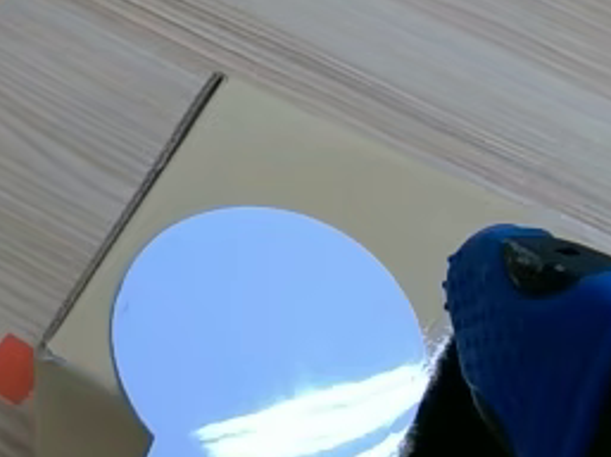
closest between the point at column 181, row 20 and the white paddle @ column 267, row 317	the white paddle @ column 267, row 317
depth of the point at column 324, row 293	0.215 metres
sensor-to-point at column 288, row 410 distance	0.197 metres
range delta the point at column 15, row 239 minus the point at column 141, row 243	0.114 metres
